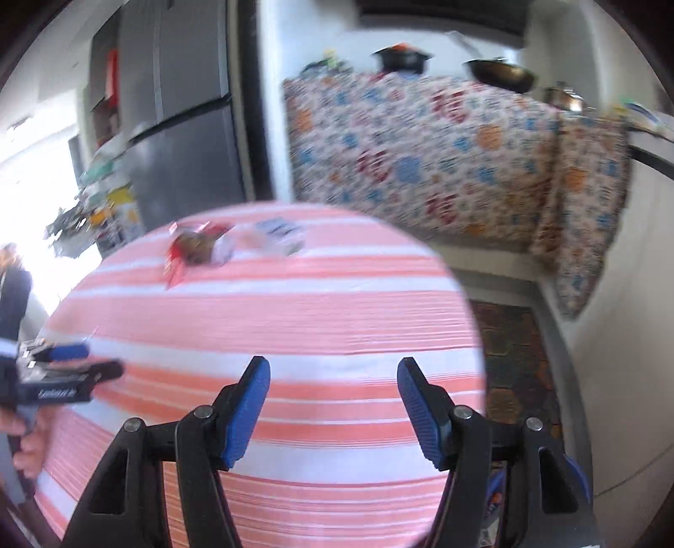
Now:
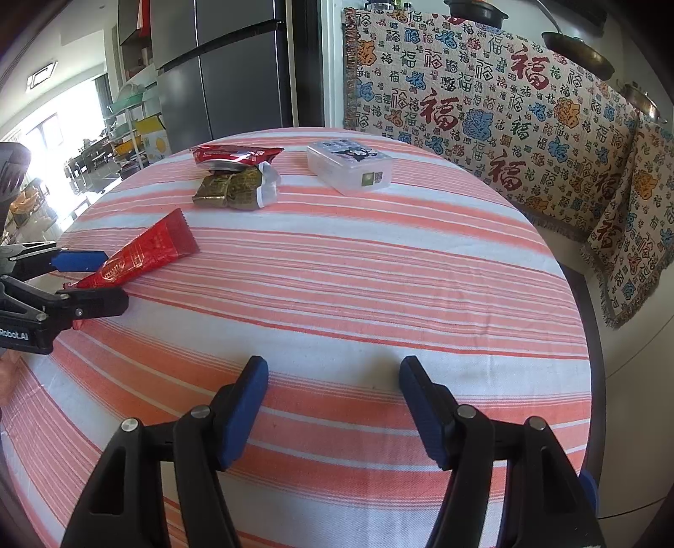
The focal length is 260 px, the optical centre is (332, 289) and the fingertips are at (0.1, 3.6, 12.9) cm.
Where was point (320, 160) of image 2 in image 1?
[258, 238]
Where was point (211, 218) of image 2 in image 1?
[183, 287]
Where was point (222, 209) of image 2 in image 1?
[190, 280]
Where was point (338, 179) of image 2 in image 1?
[271, 251]
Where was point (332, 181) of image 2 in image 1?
[267, 253]
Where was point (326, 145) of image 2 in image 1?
[262, 225]
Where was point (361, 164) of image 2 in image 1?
[286, 238]
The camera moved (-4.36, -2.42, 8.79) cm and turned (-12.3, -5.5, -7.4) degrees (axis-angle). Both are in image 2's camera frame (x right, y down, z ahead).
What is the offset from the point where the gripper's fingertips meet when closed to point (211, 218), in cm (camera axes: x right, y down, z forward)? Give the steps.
Match in image 1: (183, 287)
Lens distortion: too large to triangulate
Estimated depth: about 20.7 cm
Right of the camera: about -10.7 cm
Down from the camera: about -6.3 cm
From the fingertips = (right, down, depth) - fingertips = (-10.7, -6.3, 20.7) - (0.1, 3.6, 12.9) = (-10.8, -9.9, 7.8) cm
Would the fingertips close on that exact spot? no
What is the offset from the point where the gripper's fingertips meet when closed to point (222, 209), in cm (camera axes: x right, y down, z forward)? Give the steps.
Match in image 1: (190, 280)
Lens distortion: too large to triangulate
Estimated depth: about 21.7 cm
Right of the camera: about -10.2 cm
Down from the camera: about -7.5 cm
From the fingertips = (right, down, depth) - fingertips = (-10.2, -7.5, 21.7) - (0.1, 3.6, 12.9) = (-10.3, -11.1, 8.8) cm
Would the fingertips close on that exact spot? no
